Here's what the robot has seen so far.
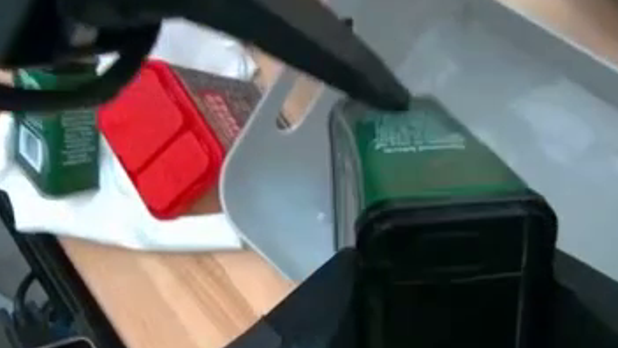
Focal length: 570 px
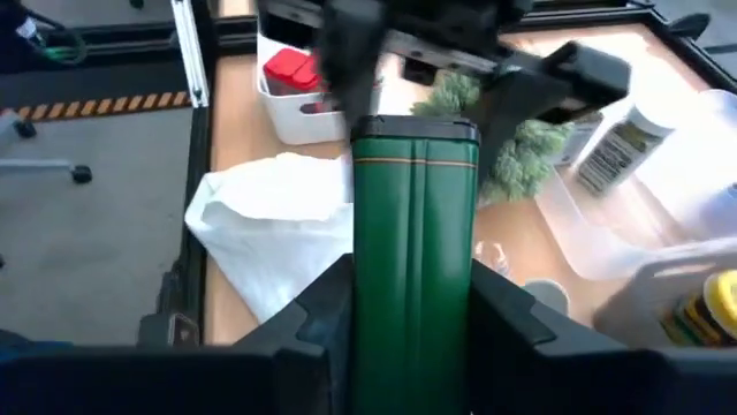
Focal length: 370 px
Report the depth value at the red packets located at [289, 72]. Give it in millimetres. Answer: 404 mm.
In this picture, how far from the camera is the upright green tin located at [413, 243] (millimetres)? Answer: 81 mm.
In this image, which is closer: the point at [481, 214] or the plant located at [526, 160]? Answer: The plant located at [526, 160].
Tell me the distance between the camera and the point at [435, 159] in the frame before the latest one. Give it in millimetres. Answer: 106 mm.
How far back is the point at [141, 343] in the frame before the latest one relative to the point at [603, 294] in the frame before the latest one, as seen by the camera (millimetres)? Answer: 304 mm.
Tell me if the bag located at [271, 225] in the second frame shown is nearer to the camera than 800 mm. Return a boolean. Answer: True
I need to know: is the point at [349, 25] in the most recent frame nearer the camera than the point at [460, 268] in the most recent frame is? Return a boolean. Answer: False
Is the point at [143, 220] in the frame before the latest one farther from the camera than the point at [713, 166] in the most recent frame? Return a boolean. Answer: False
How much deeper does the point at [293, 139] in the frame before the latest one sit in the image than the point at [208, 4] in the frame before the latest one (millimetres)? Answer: 128 mm.
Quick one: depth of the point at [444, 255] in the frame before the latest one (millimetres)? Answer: 84 mm.
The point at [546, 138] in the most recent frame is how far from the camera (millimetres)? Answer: 327 mm.
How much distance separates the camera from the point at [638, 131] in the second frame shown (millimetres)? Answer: 357 mm.
